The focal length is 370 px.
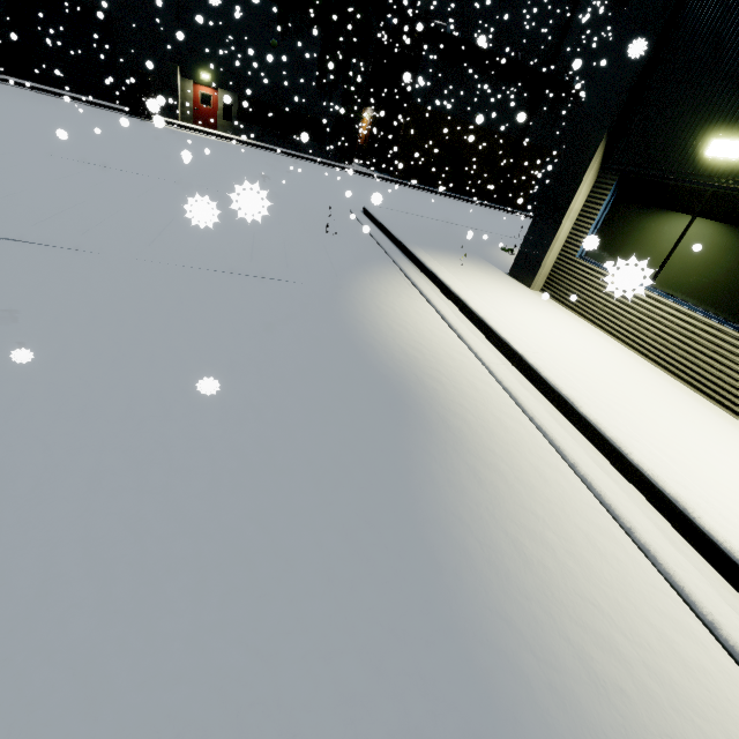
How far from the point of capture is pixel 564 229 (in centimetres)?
714

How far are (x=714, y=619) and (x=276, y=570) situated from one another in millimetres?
2662

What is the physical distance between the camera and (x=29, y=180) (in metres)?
6.65

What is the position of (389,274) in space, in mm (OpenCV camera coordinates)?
(391, -1844, 7152)

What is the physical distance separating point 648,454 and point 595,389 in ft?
3.71

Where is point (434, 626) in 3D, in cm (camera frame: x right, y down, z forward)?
(34, 132, 190)

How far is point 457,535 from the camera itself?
7.91 ft

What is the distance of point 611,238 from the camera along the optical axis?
6.47m

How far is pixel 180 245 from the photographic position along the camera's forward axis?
5.71m

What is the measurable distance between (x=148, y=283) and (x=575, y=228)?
7.28 metres

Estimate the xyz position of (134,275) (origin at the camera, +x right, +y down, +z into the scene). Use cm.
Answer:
(-283, -113, 445)

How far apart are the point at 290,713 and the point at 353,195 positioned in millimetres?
16937

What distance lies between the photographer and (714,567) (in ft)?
8.52

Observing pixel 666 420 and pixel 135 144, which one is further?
pixel 135 144

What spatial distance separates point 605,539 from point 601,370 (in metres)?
2.78

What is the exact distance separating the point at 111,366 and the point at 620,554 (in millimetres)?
4094

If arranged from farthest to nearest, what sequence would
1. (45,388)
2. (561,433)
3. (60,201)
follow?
(60,201), (561,433), (45,388)

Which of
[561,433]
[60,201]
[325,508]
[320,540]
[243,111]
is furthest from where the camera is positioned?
[243,111]

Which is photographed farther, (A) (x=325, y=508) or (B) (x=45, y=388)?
(B) (x=45, y=388)

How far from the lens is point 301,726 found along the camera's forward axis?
1.46m

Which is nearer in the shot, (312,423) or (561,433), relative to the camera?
(312,423)

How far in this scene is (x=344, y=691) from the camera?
159 cm

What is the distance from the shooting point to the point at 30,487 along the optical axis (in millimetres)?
2008
